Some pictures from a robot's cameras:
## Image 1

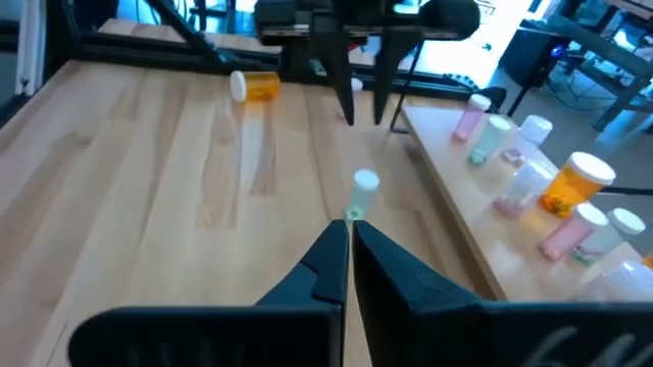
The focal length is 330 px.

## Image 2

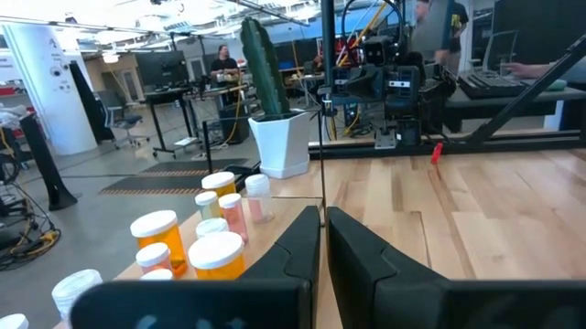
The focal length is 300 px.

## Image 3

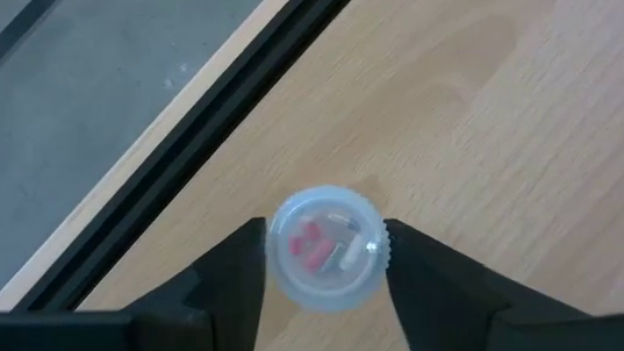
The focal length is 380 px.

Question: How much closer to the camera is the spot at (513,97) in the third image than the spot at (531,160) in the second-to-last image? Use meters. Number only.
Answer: 0.291

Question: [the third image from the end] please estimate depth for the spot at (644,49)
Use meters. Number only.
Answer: 2.750

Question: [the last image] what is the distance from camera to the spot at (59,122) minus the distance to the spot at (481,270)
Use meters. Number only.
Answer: 0.923

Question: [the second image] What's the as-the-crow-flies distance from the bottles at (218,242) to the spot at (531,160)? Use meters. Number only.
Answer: 0.482

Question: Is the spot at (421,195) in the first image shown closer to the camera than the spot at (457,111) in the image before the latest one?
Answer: Yes

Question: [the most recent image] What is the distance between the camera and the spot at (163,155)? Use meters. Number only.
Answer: 0.184

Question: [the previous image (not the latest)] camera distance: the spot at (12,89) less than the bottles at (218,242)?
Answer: No

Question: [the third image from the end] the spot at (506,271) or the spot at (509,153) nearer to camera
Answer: spot at (506,271)

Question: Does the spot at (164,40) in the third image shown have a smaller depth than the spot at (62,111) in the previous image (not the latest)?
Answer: Yes

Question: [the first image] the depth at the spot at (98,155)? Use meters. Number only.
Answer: 0.381

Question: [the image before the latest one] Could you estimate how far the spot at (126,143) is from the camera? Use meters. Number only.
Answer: 3.918

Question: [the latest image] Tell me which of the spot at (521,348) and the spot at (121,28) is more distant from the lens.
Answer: spot at (121,28)

